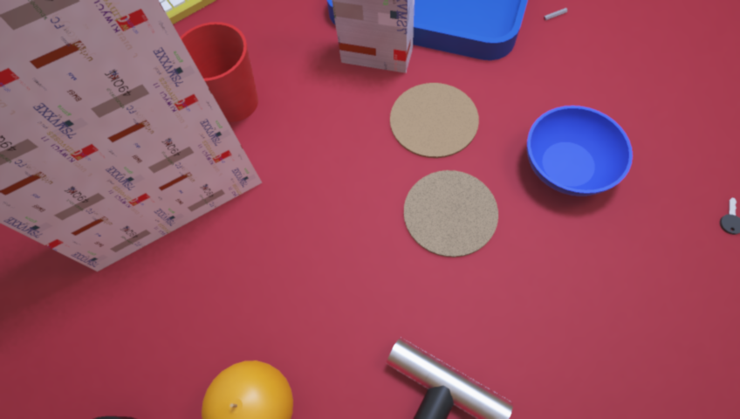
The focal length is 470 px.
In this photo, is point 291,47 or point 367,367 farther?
point 291,47

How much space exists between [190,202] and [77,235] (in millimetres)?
103

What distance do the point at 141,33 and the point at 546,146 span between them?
403mm

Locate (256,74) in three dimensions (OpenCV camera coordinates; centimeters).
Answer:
(-14.0, -16.7, 58.7)

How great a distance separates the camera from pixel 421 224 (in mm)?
490

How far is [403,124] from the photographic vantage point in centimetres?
54.1

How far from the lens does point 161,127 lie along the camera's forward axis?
1.251ft

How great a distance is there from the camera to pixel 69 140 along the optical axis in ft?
1.129

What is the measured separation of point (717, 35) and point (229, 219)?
24.29 inches

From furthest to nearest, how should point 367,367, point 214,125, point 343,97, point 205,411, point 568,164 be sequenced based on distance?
point 343,97, point 568,164, point 367,367, point 214,125, point 205,411

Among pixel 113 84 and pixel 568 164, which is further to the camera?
pixel 568 164

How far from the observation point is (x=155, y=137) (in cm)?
38.7

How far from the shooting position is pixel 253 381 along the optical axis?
37.8 centimetres

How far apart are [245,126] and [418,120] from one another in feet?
0.663

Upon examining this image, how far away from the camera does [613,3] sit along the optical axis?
1.982 ft

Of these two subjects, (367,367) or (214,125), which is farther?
(367,367)

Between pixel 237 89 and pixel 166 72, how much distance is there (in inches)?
6.61

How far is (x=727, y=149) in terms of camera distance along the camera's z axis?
511 millimetres

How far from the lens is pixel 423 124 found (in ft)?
1.770

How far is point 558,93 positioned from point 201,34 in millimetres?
408

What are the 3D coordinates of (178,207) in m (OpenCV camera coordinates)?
(-0.193, -0.002, 0.478)

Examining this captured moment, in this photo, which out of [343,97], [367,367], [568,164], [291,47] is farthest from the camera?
[291,47]

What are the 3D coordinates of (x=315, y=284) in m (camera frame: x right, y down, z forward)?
(-0.055, 0.075, 0.474)
